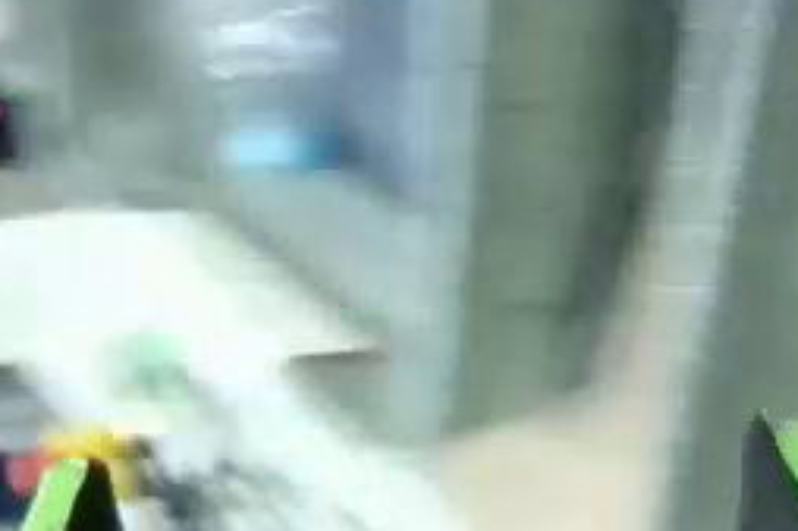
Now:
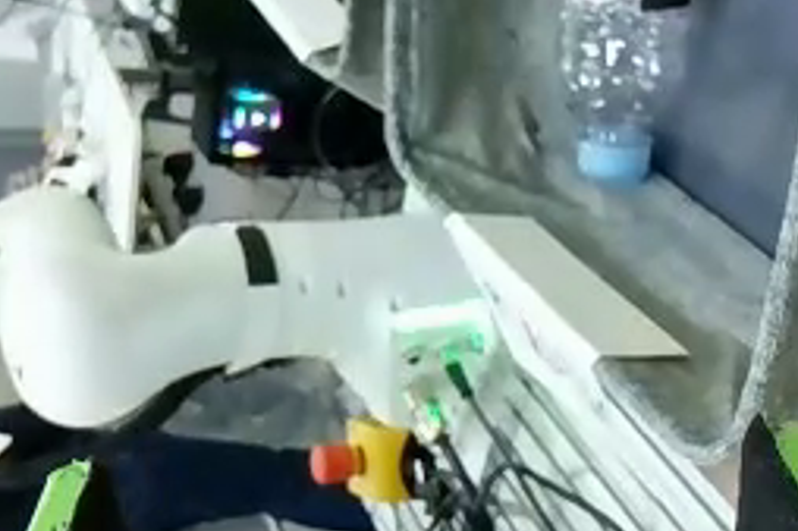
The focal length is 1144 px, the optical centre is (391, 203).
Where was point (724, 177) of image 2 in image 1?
[392, 160]
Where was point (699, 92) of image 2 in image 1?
[351, 75]
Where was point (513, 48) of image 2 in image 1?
[166, 33]
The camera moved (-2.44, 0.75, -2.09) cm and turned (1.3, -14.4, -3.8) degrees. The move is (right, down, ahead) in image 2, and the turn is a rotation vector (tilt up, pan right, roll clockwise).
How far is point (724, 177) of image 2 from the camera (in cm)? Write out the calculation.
In image 1: (392, 160)
Lens distortion: too large to triangulate
Depth by eye ≈ 46.3 cm
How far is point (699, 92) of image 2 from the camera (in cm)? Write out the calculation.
In image 1: (351, 75)
Lens distortion: too large to triangulate
Depth by eye ≈ 47.8 cm
